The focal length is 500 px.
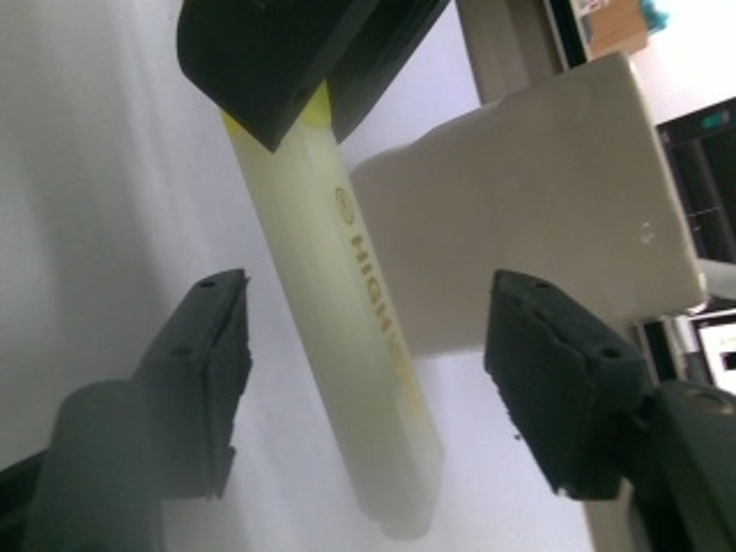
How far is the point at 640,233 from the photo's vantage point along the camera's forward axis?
14.1 cm

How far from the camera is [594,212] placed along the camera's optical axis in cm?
14.7

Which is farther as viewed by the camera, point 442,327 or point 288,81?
point 442,327

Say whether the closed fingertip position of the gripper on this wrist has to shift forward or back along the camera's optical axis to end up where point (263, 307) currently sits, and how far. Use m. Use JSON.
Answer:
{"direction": "forward", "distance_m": 0.042}

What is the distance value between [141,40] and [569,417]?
143 mm

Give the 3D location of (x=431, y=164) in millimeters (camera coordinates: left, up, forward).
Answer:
(-21, 39, 176)

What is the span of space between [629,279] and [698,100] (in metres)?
2.410

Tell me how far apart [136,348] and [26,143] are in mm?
52

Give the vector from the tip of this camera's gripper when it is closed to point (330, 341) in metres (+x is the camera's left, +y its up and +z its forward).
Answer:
(0.006, -0.005, -0.024)

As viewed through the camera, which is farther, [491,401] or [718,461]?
[491,401]

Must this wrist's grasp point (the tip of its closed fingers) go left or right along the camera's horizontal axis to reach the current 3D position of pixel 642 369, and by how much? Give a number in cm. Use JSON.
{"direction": "right", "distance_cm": 3.8}

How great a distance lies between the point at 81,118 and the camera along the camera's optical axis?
116 millimetres

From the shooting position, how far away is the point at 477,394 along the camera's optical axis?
0.945 ft

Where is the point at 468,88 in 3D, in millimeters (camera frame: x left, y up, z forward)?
(-86, 164, 445)

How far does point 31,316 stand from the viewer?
0.312ft

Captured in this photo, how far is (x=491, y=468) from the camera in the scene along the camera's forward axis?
27.9cm

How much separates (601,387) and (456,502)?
186mm

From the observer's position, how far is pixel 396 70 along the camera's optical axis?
10.0 cm

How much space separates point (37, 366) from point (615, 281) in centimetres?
14.5

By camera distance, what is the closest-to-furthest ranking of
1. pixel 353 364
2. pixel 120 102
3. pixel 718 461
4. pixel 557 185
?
1. pixel 718 461
2. pixel 353 364
3. pixel 120 102
4. pixel 557 185

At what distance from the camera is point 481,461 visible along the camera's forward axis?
269 mm

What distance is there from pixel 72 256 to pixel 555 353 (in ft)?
0.325

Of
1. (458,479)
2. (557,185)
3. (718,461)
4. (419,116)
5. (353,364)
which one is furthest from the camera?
(419,116)

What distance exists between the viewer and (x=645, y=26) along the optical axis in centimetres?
191.6

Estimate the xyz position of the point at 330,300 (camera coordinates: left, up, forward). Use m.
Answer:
(0.007, -0.004, 0.088)

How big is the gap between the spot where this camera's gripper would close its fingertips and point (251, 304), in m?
0.051

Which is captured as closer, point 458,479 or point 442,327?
point 442,327
